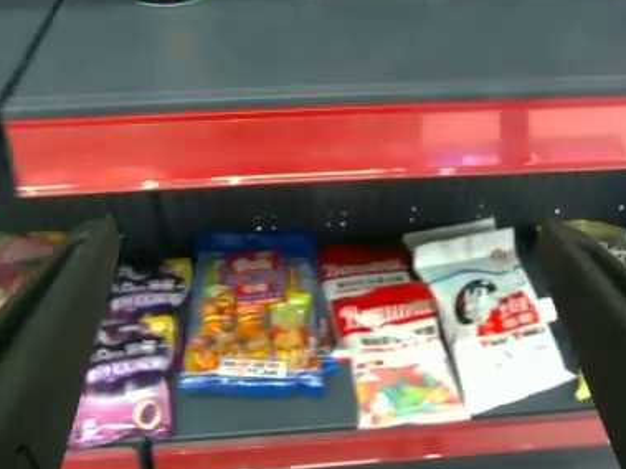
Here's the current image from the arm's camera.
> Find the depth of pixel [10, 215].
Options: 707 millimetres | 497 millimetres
707 millimetres
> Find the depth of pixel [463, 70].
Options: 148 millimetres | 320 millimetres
320 millimetres
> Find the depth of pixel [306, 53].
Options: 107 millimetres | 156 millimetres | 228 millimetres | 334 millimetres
334 millimetres
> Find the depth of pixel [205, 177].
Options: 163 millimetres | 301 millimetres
301 millimetres
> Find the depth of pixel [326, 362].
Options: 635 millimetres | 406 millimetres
635 millimetres
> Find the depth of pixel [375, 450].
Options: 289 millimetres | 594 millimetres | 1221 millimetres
594 millimetres
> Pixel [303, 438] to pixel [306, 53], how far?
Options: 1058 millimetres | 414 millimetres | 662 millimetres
414 millimetres
